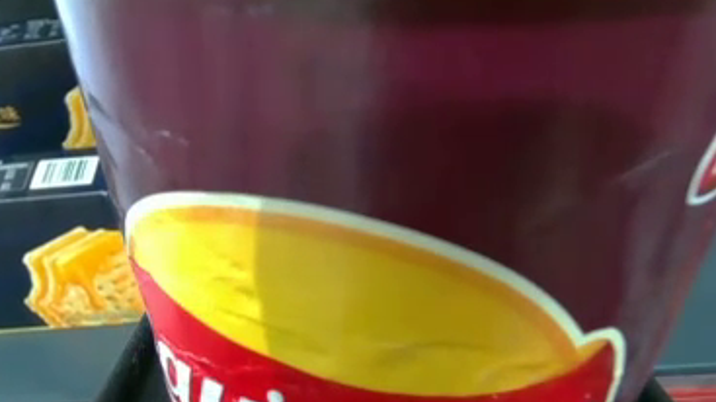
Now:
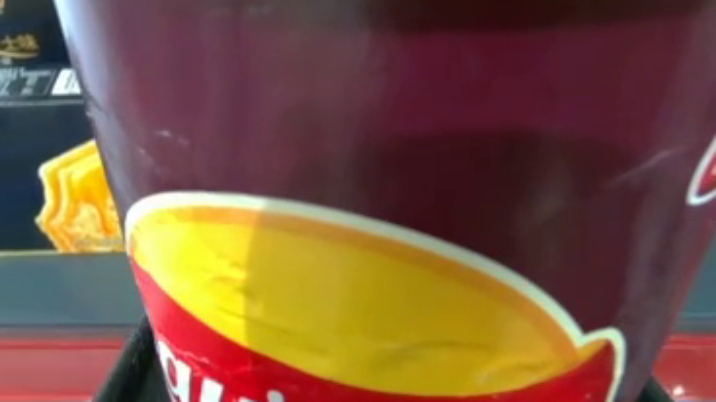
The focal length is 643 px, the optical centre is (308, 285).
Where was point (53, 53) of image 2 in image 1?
[35, 125]
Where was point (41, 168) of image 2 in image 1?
[26, 257]
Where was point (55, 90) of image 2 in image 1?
[33, 184]
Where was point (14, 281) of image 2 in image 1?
[8, 361]
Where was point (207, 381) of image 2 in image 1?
on the gripper
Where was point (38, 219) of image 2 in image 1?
[27, 300]
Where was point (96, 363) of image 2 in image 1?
out of view
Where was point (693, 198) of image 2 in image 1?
on the gripper
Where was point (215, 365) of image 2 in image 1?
on the gripper
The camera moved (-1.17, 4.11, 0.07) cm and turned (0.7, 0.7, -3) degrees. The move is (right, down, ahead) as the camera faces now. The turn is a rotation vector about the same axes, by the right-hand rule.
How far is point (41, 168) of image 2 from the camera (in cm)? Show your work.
In image 1: (26, 257)
Lens distortion: small
Corrected for the turn = (26, 257) rotated by (-0.7, -0.7, 3) degrees = (18, 250)
Shift in y = 250 - 168 = 82 px
Pixels from centre = 250 - 285 = -35 px
Depth = (focal length * move down - pixels from centre * move ahead) / shift = (643 * 4.11 - (-35) * 0.07) / 82 = (2642.73 - (-2.45)) / 82 = 2645.18 / 82 = 32.3 cm
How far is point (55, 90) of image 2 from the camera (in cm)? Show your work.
In image 1: (33, 184)
Lens distortion: small
Corrected for the turn = (33, 184) rotated by (-0.7, -0.7, 3) degrees = (30, 177)
Shift in y = 177 - 90 = 87 px
Pixels from centre = 177 - 285 = -108 px
Depth = (focal length * move down - pixels from centre * move ahead) / shift = (643 * 4.11 - (-108) * 0.07) / 87 = (2642.73 - (-7.56)) / 87 = 2650.29 / 87 = 30.5 cm
